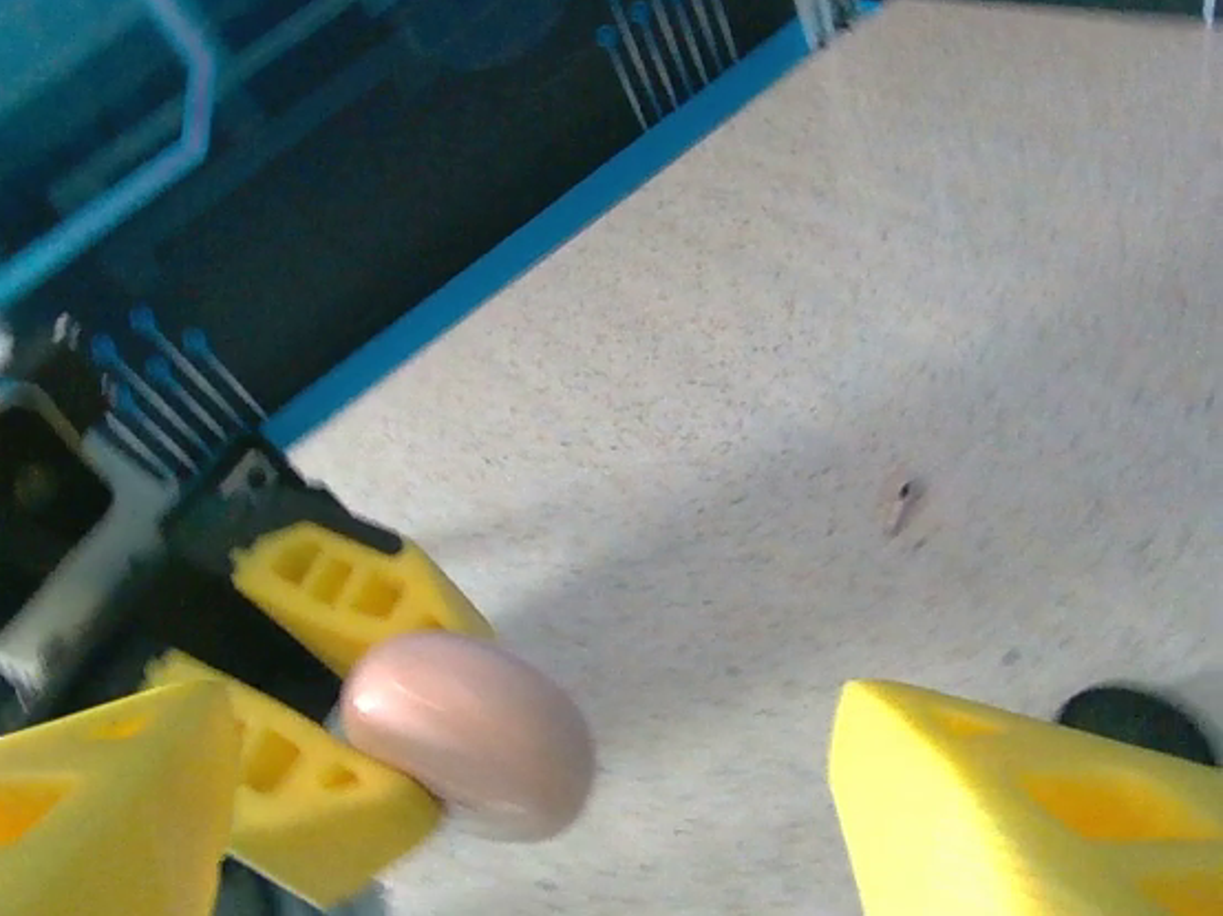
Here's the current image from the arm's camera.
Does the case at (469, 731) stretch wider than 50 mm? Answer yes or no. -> no
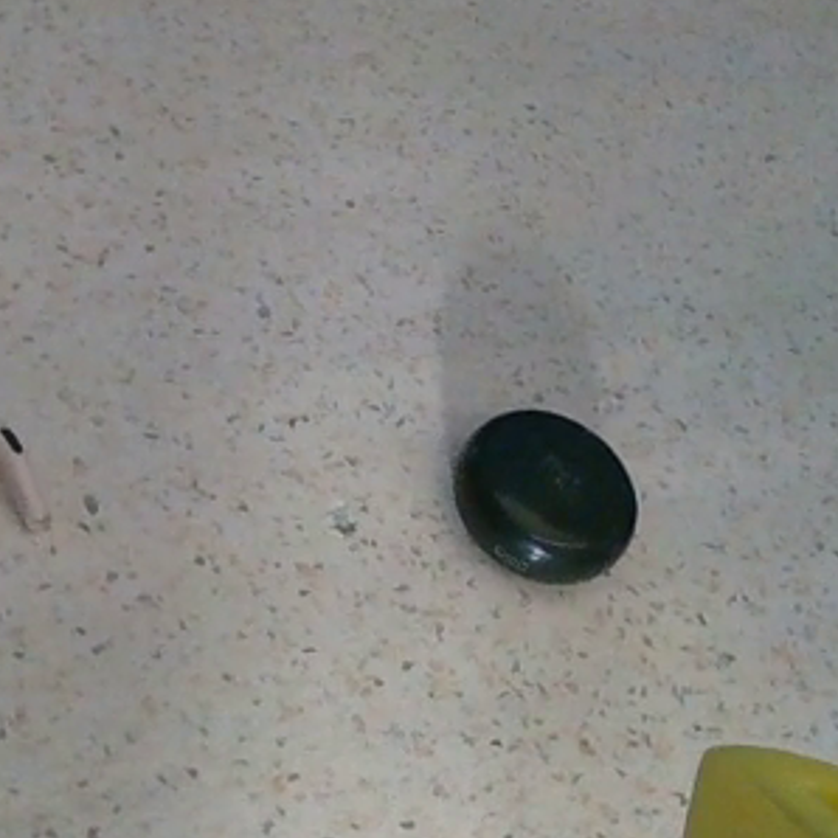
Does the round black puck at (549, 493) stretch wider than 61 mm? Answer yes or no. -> no
